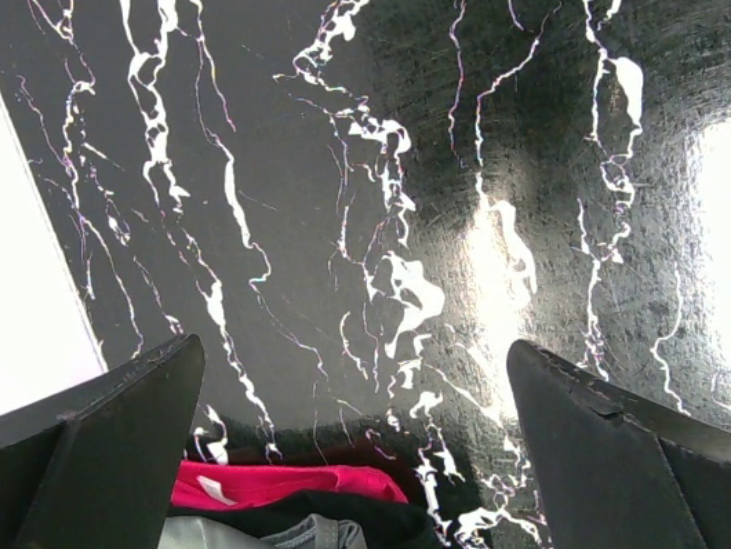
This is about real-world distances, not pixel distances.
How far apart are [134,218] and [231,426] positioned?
0.146 m

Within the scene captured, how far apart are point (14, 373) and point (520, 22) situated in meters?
0.387

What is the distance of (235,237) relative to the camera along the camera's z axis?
30.5 cm

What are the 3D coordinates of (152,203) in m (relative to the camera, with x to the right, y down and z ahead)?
(-0.127, -0.042, 0.318)

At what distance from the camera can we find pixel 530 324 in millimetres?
260

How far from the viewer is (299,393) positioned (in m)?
0.322

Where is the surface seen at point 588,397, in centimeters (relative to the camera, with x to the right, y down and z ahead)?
(4.3, 2.4, 10.2)

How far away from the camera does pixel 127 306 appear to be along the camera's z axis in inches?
13.83

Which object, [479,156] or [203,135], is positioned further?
[203,135]

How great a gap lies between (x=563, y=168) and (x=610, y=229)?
0.034 meters

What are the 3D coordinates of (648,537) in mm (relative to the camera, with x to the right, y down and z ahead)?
(42, 39, 79)

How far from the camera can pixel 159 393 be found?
11.7 cm

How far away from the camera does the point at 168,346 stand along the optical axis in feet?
0.432

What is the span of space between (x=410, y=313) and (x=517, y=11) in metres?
0.147

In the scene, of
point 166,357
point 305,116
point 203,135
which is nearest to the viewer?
point 166,357

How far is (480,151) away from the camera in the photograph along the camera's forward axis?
24.4 cm

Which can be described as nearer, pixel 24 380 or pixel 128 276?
pixel 128 276

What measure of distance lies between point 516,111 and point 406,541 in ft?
0.740

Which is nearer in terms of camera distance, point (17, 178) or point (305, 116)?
point (305, 116)

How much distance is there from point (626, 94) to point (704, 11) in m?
0.037

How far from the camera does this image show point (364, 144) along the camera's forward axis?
0.860 feet

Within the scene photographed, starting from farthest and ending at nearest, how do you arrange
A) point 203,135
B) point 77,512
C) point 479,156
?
point 203,135 > point 479,156 > point 77,512

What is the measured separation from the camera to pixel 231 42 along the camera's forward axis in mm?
271
